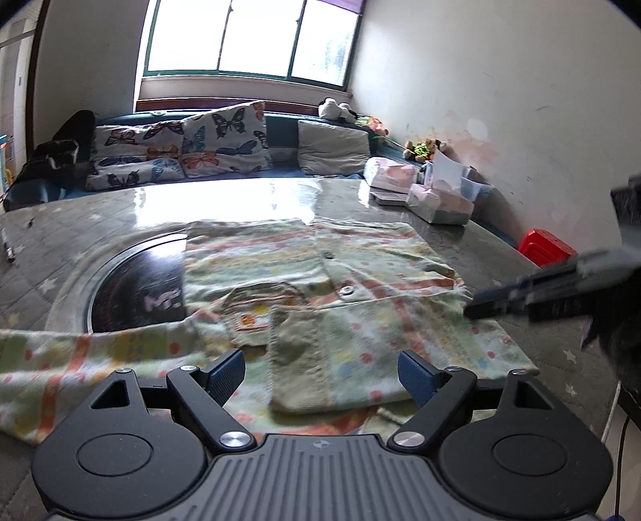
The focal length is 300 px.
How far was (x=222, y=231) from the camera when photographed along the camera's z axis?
36.6cm

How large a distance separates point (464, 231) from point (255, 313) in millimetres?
483

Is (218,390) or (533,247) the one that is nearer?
(218,390)

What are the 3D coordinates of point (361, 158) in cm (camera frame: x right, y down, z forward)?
(29.2, -93.7, 211.5)

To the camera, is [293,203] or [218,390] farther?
[293,203]

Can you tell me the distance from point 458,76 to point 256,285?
2355 millimetres

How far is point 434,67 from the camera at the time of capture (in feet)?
6.005

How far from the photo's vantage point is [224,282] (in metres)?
0.285

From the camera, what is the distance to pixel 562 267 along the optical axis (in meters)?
0.198

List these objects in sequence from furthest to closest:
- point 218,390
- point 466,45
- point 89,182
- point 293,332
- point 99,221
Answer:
point 466,45, point 89,182, point 99,221, point 293,332, point 218,390

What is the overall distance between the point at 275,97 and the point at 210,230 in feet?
8.576

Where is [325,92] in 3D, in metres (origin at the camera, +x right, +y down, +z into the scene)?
(0.021, -1.920, 2.582)

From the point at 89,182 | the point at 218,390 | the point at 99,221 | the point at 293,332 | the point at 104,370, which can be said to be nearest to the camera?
the point at 218,390

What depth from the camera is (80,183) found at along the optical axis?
115.8 centimetres

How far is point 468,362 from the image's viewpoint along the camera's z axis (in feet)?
0.784

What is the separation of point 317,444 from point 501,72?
2332 mm

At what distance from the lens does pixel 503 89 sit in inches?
56.18

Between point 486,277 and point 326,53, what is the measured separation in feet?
10.267

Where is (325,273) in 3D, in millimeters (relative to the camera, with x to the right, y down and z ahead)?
(3, -10, 326)

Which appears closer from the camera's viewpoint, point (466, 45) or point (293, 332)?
point (293, 332)

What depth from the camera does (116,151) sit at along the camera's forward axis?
1.308 meters

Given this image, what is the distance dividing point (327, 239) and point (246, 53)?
278.6 centimetres

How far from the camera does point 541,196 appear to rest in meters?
1.428
